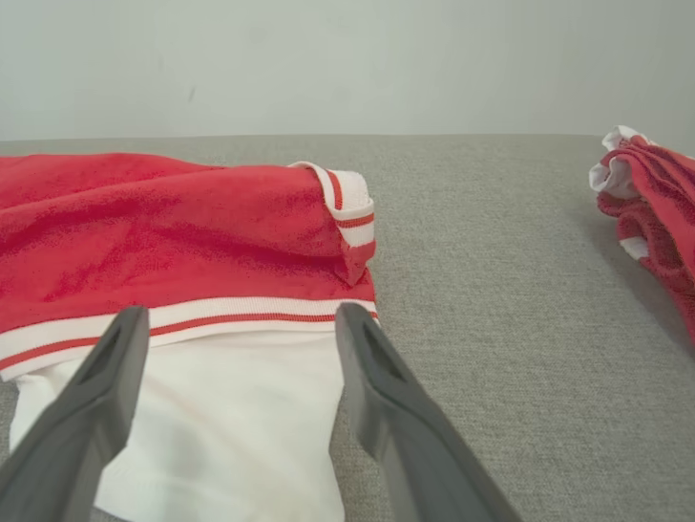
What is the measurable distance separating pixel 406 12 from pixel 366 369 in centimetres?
55.0

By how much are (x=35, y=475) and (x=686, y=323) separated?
0.26 metres

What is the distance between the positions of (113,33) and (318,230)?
18.93 inches

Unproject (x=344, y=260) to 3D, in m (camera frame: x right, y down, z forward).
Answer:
(-0.002, 0.000, 0.210)

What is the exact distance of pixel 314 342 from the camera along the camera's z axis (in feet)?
0.64

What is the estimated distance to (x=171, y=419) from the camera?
0.16 metres

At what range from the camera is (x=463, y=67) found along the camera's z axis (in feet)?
1.93

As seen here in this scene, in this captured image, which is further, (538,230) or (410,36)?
(410,36)

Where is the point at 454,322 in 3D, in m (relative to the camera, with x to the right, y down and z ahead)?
(0.048, 0.028, 0.221)

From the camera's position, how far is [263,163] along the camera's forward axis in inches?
14.03

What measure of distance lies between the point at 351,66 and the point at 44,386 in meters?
0.51

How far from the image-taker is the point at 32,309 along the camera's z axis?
173 mm

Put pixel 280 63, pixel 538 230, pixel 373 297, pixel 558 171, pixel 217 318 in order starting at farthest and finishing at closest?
pixel 280 63 > pixel 558 171 > pixel 538 230 > pixel 373 297 > pixel 217 318

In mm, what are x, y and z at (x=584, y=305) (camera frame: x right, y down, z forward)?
(110, 22, 240)

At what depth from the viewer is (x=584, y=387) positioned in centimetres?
19.9

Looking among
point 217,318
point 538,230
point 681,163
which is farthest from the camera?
point 538,230

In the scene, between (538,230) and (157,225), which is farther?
(538,230)

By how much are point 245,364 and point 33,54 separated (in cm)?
56.2

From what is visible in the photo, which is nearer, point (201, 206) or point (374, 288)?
point (201, 206)

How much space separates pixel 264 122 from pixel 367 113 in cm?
12.6

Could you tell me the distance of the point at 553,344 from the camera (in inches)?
8.50

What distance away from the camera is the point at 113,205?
192mm

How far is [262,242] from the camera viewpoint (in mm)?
206
